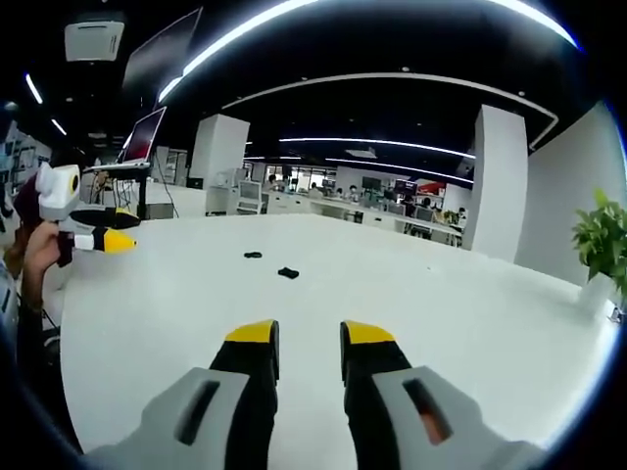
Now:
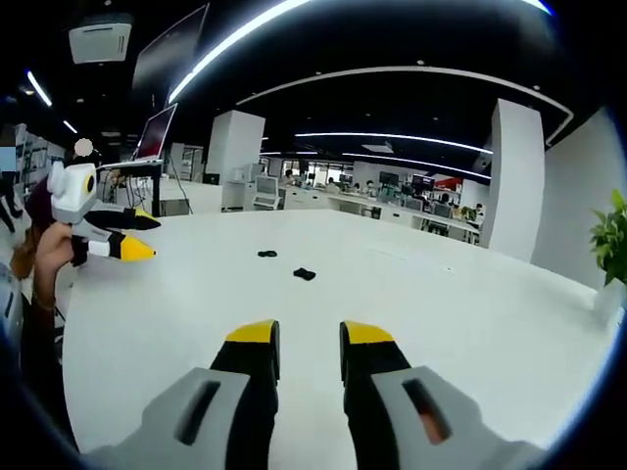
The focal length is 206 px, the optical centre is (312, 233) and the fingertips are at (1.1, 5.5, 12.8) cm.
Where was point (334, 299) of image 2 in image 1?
[324, 298]
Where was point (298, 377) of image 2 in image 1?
[296, 377]
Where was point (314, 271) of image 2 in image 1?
[297, 270]
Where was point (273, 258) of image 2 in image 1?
[259, 258]
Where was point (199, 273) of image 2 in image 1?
[187, 274]
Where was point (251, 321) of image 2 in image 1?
[250, 321]
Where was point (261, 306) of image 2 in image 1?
[248, 307]
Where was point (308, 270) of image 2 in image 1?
[291, 269]
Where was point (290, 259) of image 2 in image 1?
[275, 261]
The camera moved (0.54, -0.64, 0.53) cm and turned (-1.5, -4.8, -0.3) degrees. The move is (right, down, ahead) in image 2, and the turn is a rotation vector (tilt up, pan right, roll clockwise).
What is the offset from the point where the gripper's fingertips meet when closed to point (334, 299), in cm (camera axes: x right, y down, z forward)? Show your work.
Match in image 1: (324, 298)
Lens distortion: small
Corrected for the turn = (324, 298) rotated by (1.5, 4.8, 0.3) degrees = (341, 293)
Disparity in x = 341 − 334 = 7 px, too small to triangulate
Estimated depth ≈ 25.8 cm
Right of the camera ≈ 2.9 cm
Down from the camera ≈ 8.6 cm
Offset = (right, down, depth) − fingertips = (2.9, 8.6, 25.8) − (1.1, 5.5, 12.8) = (1.8, 3.1, 13.0) cm
Would closing now pinch that exact spot? no
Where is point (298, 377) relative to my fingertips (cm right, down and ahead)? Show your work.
Match in image 1: (296, 377)
Lens distortion: too large to triangulate
Estimated depth ≈ 13.3 cm
Right of the camera ≈ -1.1 cm
Down from the camera ≈ 11.4 cm
Offset = (right, down, depth) − fingertips = (-1.1, 11.4, 13.3) − (1.1, 5.5, 12.8) = (-2.2, 5.9, 0.5) cm
Would closing now pinch that exact spot? no
